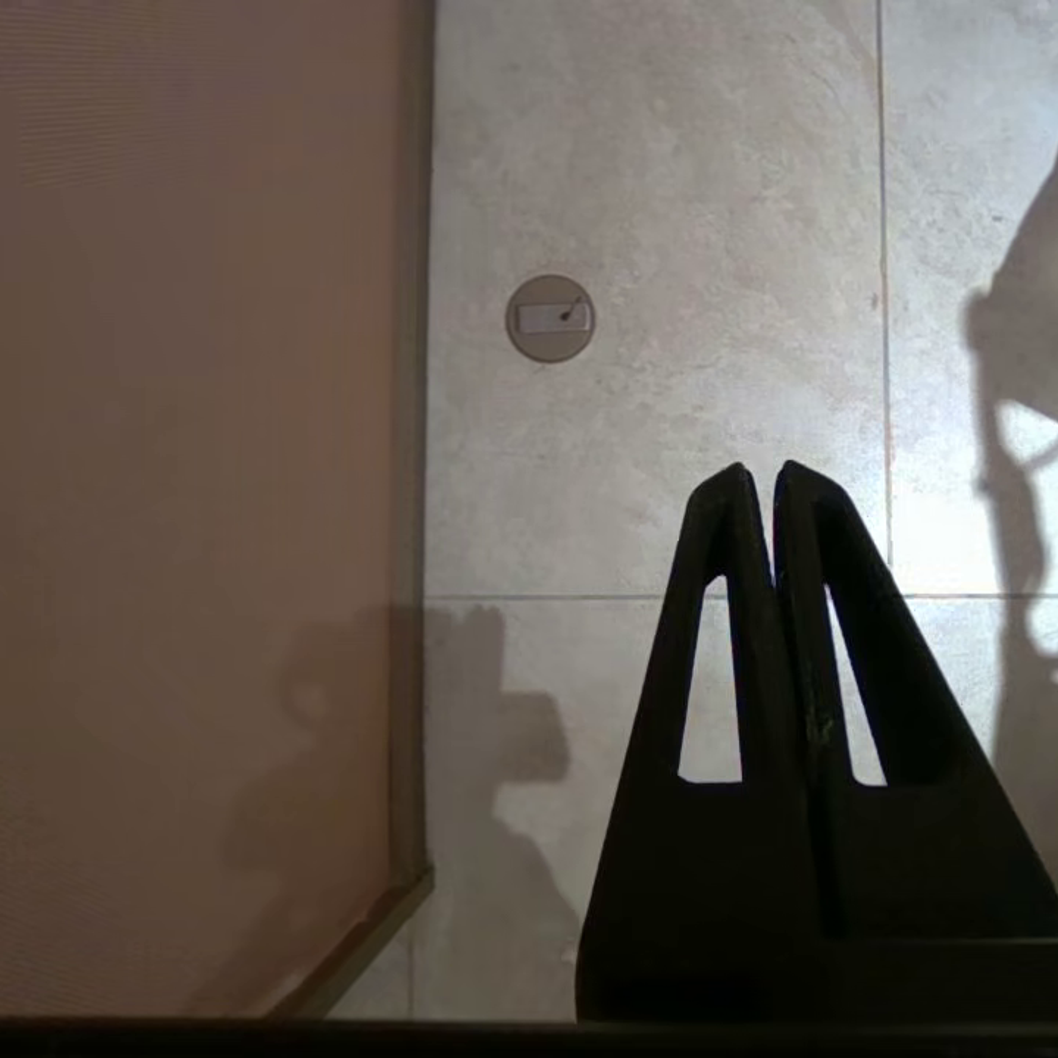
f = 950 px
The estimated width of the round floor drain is 58 millimetres.
